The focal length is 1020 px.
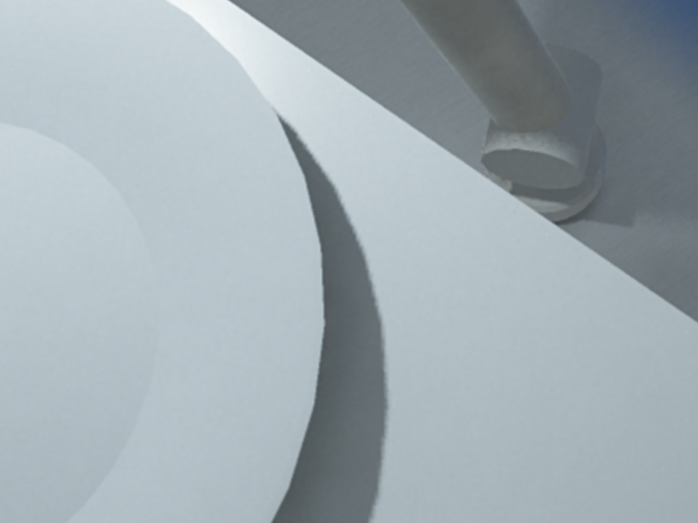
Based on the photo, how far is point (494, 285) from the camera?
30.6 cm

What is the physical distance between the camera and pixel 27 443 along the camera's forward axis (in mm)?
318

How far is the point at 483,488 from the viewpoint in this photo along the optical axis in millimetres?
291

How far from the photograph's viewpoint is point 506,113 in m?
0.710

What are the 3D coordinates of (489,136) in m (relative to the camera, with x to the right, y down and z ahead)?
(0.106, -0.094, 0.762)

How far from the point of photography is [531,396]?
0.295m

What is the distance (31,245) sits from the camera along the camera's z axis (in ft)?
1.102

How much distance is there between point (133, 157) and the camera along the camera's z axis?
334 mm

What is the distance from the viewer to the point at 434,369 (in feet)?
0.995

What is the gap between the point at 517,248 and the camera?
12.12 inches
